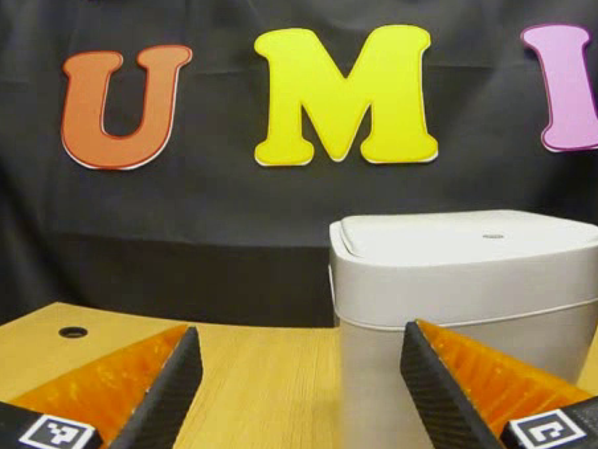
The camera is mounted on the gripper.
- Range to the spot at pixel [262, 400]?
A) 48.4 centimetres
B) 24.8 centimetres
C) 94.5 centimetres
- A
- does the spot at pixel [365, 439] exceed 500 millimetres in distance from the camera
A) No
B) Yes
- A
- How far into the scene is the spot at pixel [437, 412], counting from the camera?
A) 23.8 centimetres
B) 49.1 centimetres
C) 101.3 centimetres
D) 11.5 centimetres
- D
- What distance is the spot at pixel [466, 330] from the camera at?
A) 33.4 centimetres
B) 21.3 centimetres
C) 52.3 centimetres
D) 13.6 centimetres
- B
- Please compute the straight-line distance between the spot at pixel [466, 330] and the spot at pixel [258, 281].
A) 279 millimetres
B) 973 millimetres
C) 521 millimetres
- C
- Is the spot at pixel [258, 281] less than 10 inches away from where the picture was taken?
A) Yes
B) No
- B
